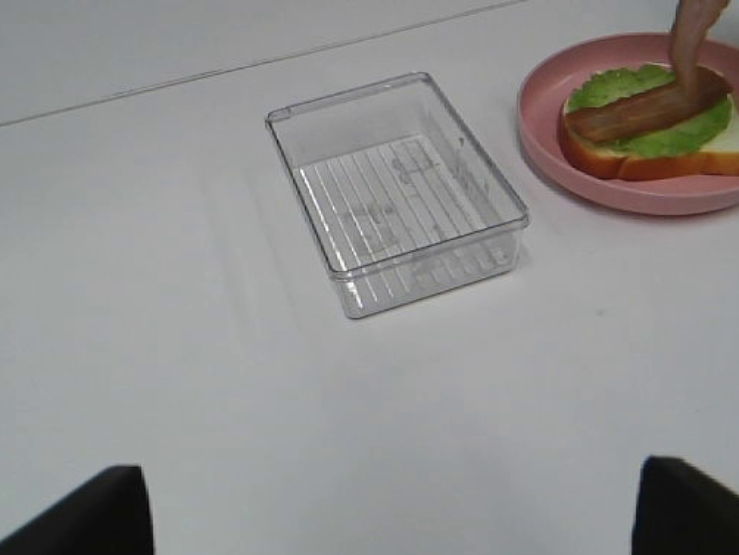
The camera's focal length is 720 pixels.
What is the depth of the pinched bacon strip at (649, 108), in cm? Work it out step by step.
True size ≈ 12.2 cm
Opposite edges: (579, 133), (726, 81)
Size in pixels = √((726 - 579)² + (133 - 81)²) = 156 px
Depth = focal length × true size / size in pixels = 720 × 12.2 / 156 = 56.3 cm
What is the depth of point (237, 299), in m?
0.49
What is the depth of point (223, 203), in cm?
55.8
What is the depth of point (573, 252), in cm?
49.9
